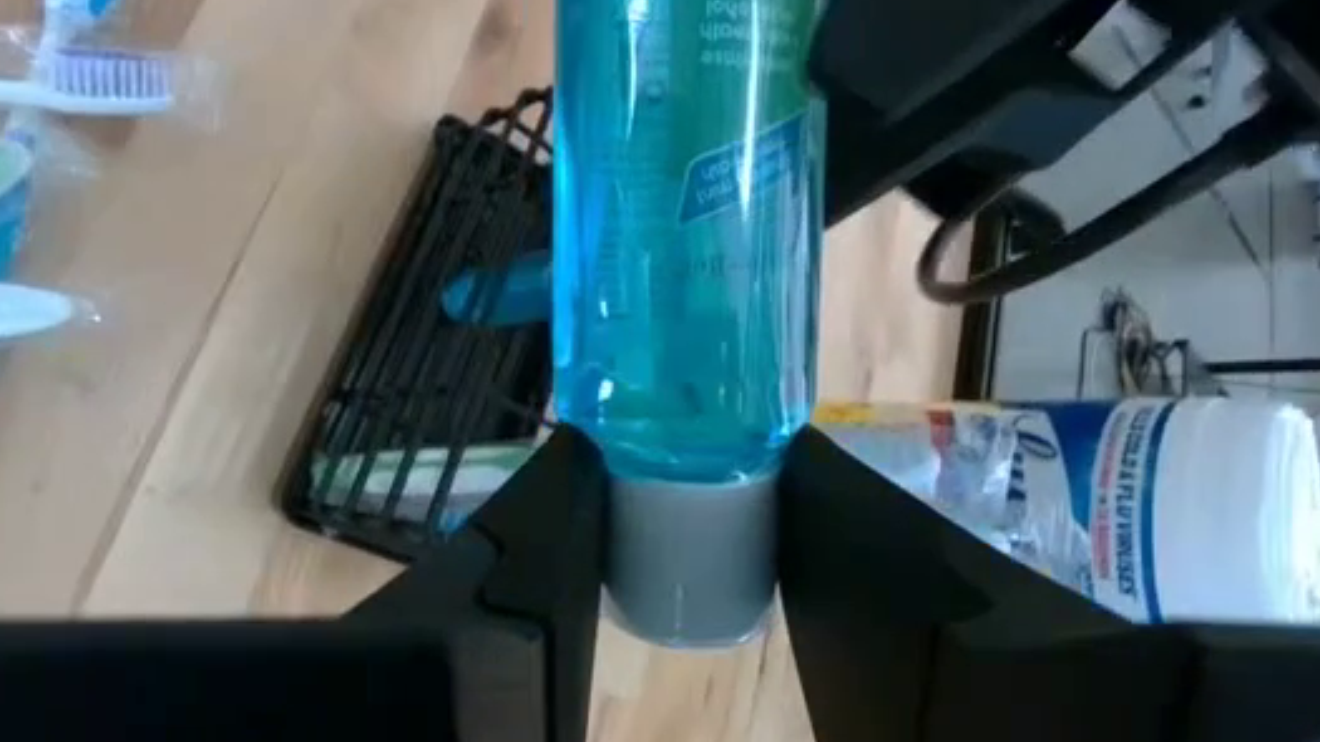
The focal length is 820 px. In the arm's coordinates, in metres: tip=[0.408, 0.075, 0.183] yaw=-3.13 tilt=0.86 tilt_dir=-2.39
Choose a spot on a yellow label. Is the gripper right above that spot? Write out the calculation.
Yellow label: pixel (886, 441)
Spot straight below the gripper: (235, 452)
Gap right in the picture ≈ 0.246 m
Gap up in the picture ≈ 0.007 m
Picture right, in the arm's axes = (cos(yaw), sin(yaw)) = (cos(-3.13), sin(-3.13)) = (-1.000, -0.012)
Picture up, in the arm's axes = (-sin(yaw), cos(yaw)) = (0.012, -1.000)
Move = gap right × picture right + gap up × picture up = 0.246 × (-1.000, -0.012) + 0.007 × (0.012, -1.000) = (-0.246, -0.010) m
New position = tip + move = (0.408, 0.075) + (-0.246, -0.010) = (0.162, 0.065) m
Length of the move = √((-0.246)² + (-0.010)²) = 0.246 m
Lined up (within 0.02 m)? 0.246 ≥ 0.02, so no
